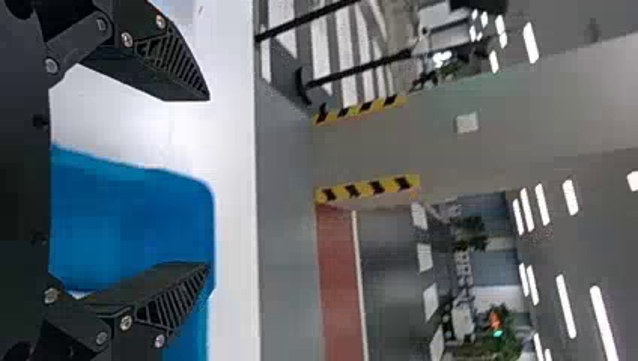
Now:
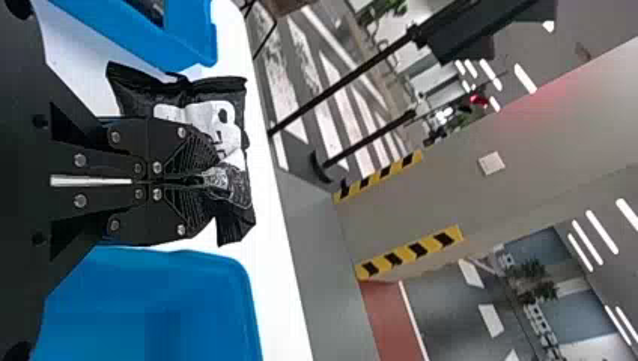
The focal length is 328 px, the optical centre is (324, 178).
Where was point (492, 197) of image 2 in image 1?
[457, 156]
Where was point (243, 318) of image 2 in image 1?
[204, 233]
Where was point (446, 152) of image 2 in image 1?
[428, 103]
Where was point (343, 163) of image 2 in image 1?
[328, 87]
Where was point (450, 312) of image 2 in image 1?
[391, 245]
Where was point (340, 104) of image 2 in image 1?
[339, 22]
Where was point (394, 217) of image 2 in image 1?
[363, 153]
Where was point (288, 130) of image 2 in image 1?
[278, 39]
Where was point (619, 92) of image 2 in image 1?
[604, 84]
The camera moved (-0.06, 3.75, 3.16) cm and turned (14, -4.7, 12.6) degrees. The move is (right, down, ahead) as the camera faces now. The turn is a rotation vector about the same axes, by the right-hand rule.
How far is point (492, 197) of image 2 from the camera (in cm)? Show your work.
Same point in image 1: (457, 156)
Lens distortion: small
Without the rotation = (457, 156) rotated by (-14, 4.7, -12.6) degrees = (490, 204)
Shift in y = 204 - 197 = 7 px, too small to triangulate
Estimated depth ~ 204.5 cm
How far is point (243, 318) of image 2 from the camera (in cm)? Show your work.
Same point in image 1: (204, 233)
Lens distortion: small
Without the rotation = (204, 233) rotated by (-14, 4.7, -12.6) degrees = (250, 342)
Shift in y = 342 - 318 = 24 px
Pixels from centre = 342 - 178 = 164 px
Depth = (focal length * move down - pixels from centre * move ahead) / shift = (328 * 3.75 - 164 * 3.16) / 24 = (1230 - 518.24) / 24 = 711.76 / 24 = 29.7 cm
